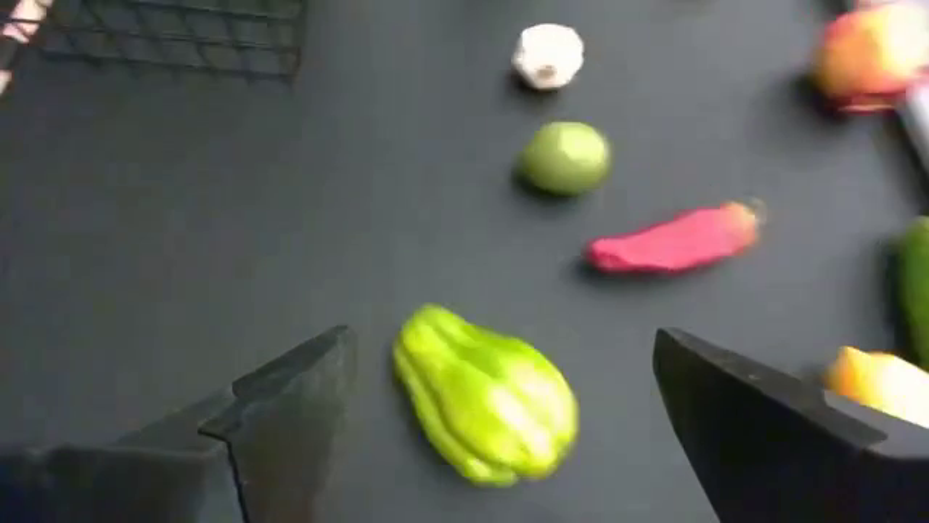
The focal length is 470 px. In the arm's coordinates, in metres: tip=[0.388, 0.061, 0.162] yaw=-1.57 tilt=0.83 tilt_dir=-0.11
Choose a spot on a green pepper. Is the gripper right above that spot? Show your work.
Green pepper: at (486, 392)
Where the gripper would land: (460, 420)
Gap right in the image ≈ 0.011 m
Gap up in the image ≈ 0.012 m
Image right, in the arm's axes = (cos(yaw), sin(yaw)) = (cos(-1.57), sin(-1.57)) = (0.001, -1.000)
Image up, in the arm's axes = (-sin(yaw), cos(yaw)) = (1.000, 0.001)
Move = gap right * image right + gap up * image up = 0.011 * (0.001, -1.000) + 0.012 * (1.000, 0.001) = (0.012, -0.011) m
Target = tip + move = (0.388, 0.061) + (0.012, -0.011) = (0.400, 0.050) m
Distance to move = sqrt(0.012^2 + (-0.011)^2) = 0.016 m
Lined up (within 0.02 m)? 0.016 < 0.02, so yes
